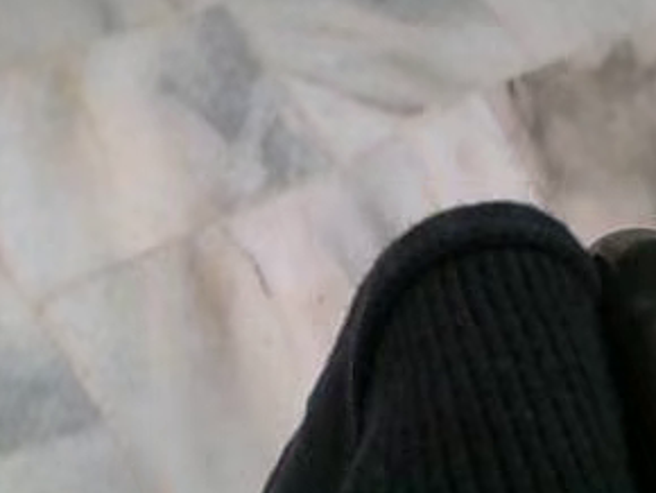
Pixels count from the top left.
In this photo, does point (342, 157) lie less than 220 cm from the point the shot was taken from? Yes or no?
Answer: Yes
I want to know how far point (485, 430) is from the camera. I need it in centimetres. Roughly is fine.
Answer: Around 6 cm
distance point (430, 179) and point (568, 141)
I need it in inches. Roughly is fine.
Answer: Around 8 in
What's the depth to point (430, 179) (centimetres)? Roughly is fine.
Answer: Around 107 cm
